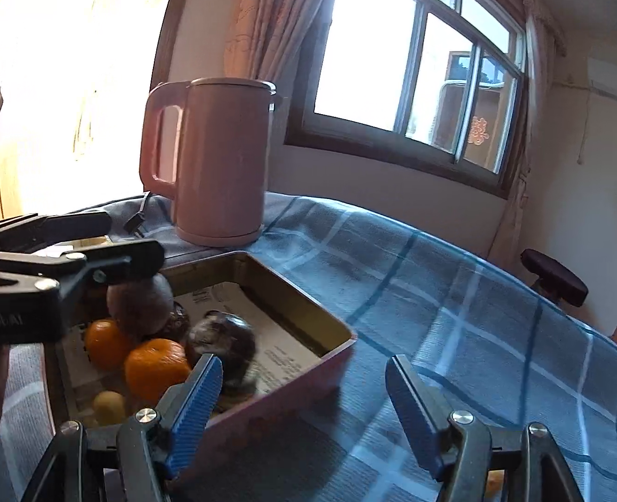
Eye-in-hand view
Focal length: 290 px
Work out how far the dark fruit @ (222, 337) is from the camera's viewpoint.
14.7 cm
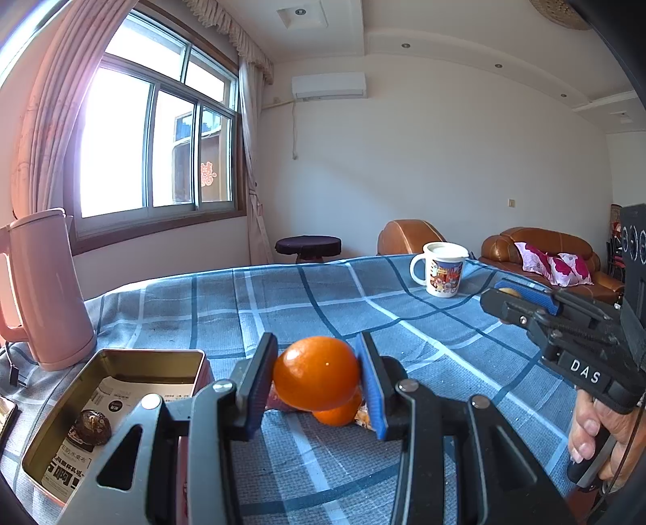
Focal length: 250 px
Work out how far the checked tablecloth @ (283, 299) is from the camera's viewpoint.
42.7 cm
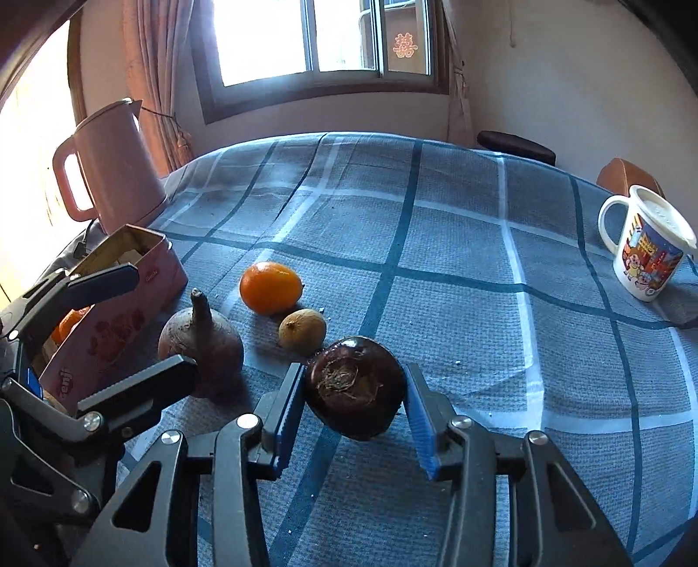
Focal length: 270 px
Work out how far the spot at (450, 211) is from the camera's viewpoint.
25.2 cm
